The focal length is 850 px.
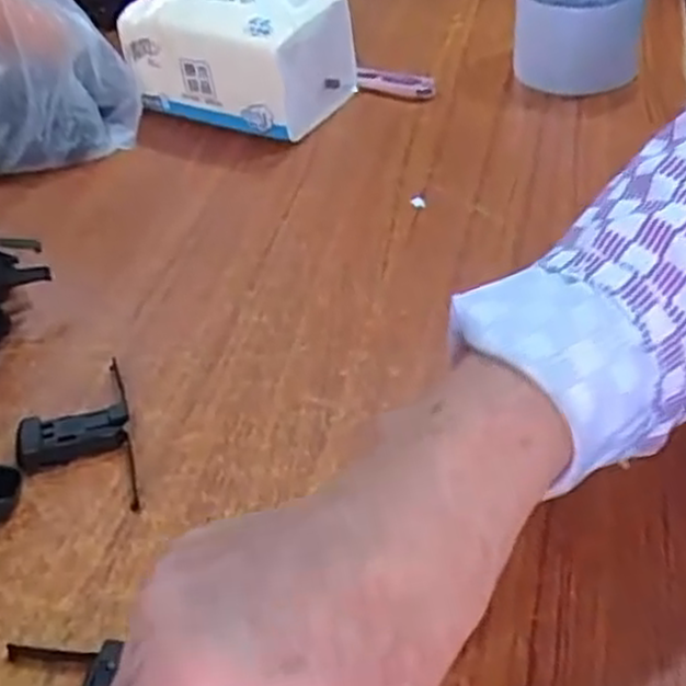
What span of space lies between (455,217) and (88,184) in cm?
23.0

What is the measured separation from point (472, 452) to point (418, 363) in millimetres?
163

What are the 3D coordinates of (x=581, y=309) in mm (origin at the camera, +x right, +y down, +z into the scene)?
(73, -10, 258)

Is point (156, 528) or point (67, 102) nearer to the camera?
point (156, 528)

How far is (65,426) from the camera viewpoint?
0.368 m

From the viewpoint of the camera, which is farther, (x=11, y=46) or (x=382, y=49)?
(x=382, y=49)

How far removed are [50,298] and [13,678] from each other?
0.690ft

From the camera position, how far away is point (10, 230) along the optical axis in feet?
1.622

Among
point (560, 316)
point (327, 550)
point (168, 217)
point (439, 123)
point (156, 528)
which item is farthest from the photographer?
point (439, 123)

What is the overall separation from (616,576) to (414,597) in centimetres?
13.4

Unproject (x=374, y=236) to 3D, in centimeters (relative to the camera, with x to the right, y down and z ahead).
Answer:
(1.7, -5.9, 46.9)

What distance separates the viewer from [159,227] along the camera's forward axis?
1.619 ft

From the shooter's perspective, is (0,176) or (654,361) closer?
(654,361)

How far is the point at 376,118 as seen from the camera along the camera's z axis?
56.3cm

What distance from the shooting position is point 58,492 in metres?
0.360

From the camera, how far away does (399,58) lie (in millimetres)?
606

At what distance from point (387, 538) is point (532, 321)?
3.22 inches

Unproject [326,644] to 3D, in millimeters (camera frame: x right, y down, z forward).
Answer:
(-4, 70, 201)

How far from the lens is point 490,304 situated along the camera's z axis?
26.5 cm

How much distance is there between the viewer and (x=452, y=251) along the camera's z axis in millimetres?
453

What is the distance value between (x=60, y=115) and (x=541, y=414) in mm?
405

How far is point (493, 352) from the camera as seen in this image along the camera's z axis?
0.254m

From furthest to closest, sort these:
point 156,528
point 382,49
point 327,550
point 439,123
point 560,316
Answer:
point 382,49 → point 439,123 → point 156,528 → point 560,316 → point 327,550
